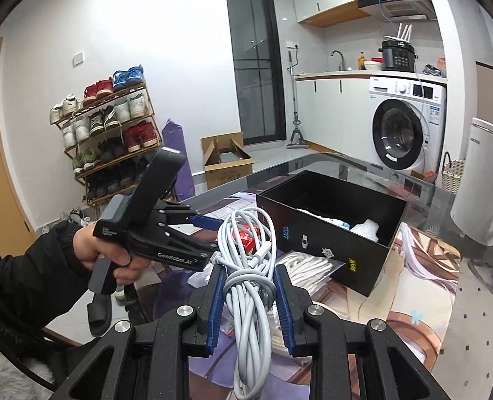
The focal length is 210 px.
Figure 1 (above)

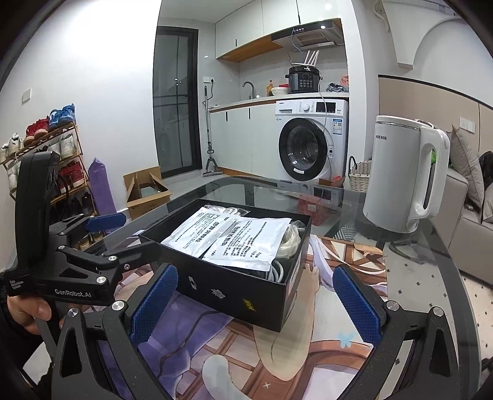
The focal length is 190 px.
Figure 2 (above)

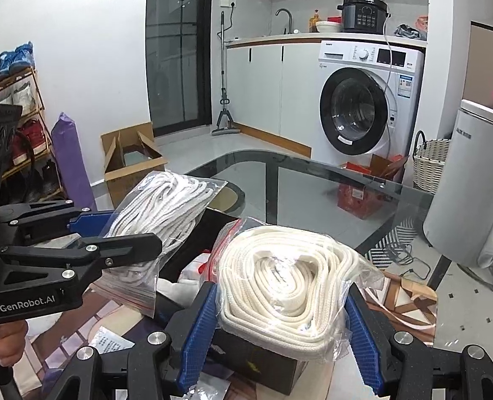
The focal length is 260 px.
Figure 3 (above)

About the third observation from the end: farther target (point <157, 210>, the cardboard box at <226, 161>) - The cardboard box at <226, 161>
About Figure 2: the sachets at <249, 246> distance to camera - 7 inches
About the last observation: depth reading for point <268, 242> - 5 inches
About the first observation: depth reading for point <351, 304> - 7 inches
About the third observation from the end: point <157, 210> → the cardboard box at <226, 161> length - 46 inches
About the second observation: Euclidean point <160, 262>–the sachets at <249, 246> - 4 inches
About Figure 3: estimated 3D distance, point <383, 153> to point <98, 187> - 65 inches
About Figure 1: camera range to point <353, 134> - 65 inches
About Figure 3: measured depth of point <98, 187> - 56 inches
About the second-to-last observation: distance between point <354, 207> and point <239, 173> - 74 inches
